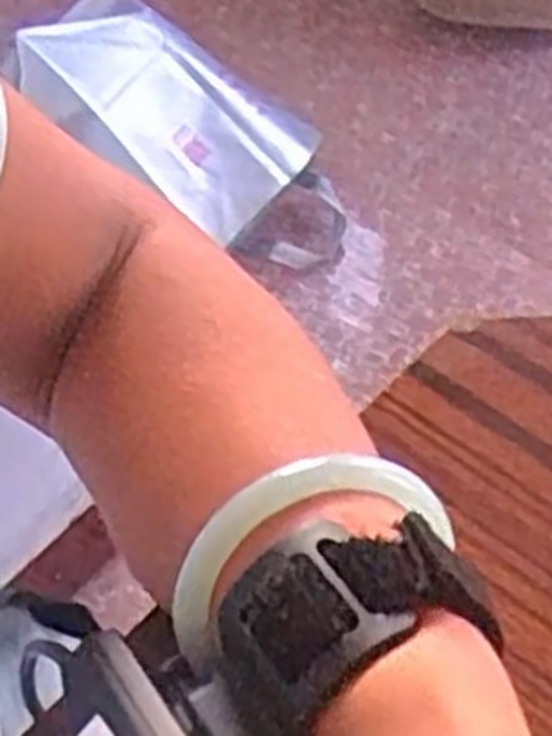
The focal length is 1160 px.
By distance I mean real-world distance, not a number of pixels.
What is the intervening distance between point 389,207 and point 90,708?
122.7 centimetres

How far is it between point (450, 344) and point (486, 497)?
0.057 m

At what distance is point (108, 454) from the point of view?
313 millimetres

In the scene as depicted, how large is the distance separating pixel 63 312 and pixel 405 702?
0.154m

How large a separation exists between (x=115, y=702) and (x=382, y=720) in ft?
0.245

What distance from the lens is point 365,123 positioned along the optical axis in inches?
60.88

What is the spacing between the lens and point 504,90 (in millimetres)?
1553

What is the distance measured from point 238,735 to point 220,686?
0.011m

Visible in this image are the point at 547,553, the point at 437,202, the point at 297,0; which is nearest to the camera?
the point at 547,553

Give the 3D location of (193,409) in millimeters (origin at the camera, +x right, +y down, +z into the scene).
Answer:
(-20, 10, 287)

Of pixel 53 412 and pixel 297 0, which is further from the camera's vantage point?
pixel 297 0

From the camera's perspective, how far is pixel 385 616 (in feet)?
0.753

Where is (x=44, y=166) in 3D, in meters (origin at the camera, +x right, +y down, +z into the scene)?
(-0.063, -0.055, 0.326)

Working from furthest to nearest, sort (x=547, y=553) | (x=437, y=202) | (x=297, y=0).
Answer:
(x=297, y=0)
(x=437, y=202)
(x=547, y=553)

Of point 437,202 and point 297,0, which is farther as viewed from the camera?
point 297,0

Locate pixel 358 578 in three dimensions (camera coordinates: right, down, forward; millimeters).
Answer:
(17, 43, 236)

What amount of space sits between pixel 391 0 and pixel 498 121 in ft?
0.882

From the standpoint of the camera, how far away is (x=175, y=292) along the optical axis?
0.313 meters

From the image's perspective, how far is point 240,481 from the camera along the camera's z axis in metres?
0.272

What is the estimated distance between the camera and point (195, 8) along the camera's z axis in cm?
175.7

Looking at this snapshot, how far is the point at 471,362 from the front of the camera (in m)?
0.366

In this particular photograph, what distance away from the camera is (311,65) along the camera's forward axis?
1.644m
